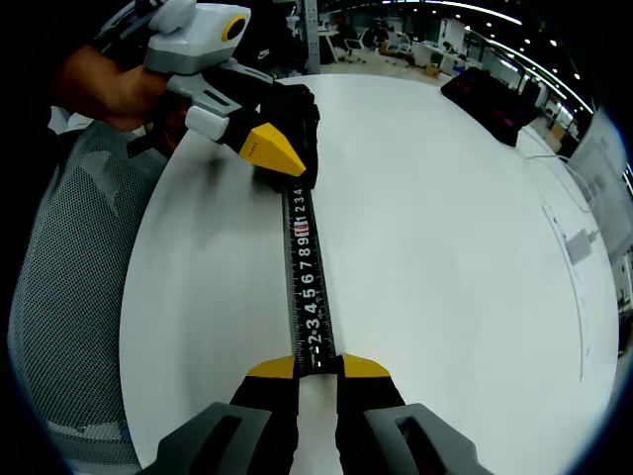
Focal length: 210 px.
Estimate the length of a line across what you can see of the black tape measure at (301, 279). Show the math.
Actual span ≈ 2.1 cm
Endpoints: (288, 281), (323, 276)
Apparent span = √((323 − 288)² + (281 − 276)²) = 35 px
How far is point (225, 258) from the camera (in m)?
0.165
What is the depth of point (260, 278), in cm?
15.5
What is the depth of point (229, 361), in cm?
12.7
